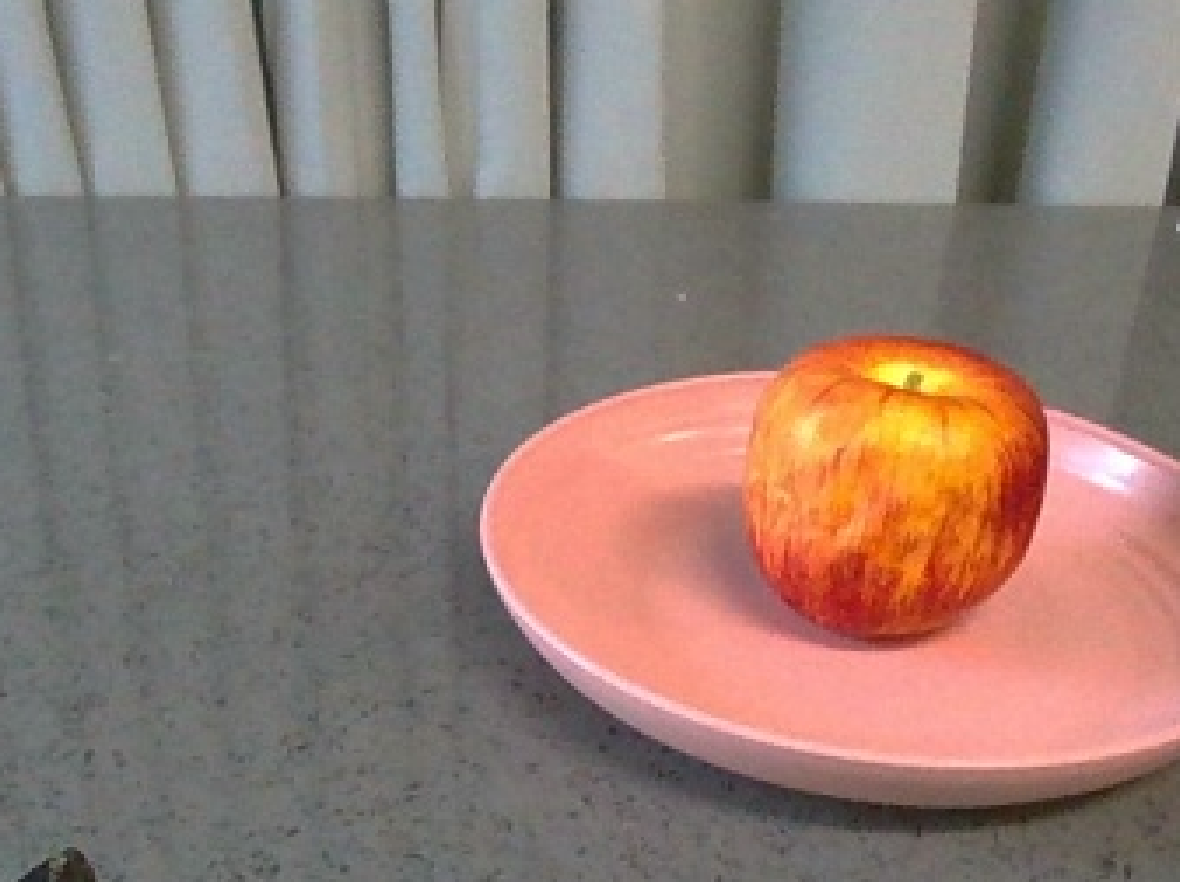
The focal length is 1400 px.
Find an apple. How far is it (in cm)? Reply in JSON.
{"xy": [898, 453], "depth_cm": 30.1}
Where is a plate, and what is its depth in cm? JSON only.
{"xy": [1146, 617], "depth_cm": 34.2}
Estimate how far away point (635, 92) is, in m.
0.69
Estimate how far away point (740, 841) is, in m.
0.28
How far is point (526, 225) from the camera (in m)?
0.67
